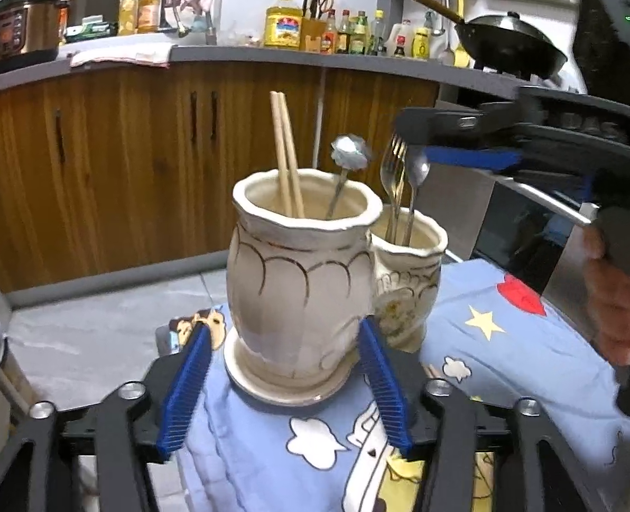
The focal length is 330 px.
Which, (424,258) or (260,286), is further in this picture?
(424,258)

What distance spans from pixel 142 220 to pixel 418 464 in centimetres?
99.6

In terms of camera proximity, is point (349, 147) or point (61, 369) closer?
point (349, 147)

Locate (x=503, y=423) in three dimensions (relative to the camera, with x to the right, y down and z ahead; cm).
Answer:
(5.2, 4.6, 6.9)

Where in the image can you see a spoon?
(416, 186)

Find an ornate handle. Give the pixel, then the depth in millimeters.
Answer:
[348, 160], 205 millimeters

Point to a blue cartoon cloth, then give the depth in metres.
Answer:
(498, 346), 0.303 metres

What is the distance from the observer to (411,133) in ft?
0.483

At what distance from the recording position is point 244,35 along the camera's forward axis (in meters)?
1.125

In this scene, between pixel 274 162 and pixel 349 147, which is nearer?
pixel 349 147

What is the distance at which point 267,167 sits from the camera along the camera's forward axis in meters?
1.072

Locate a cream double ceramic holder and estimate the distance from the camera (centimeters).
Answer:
[303,276], 16.4 centimeters

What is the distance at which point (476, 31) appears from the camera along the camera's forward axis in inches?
24.93

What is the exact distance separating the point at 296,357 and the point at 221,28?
147.1 cm

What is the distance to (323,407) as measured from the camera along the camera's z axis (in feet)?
0.765

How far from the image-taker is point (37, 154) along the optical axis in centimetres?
62.8

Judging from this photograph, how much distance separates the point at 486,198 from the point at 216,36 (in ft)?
3.972

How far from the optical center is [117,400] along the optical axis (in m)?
0.066

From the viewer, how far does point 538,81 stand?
53.1 centimetres

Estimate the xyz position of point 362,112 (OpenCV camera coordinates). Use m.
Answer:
(0.145, -0.417, 0.883)

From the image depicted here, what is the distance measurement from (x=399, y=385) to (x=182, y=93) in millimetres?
951

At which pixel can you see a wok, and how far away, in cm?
[509,38], 59.3 cm

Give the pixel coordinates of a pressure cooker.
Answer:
(22, 28)
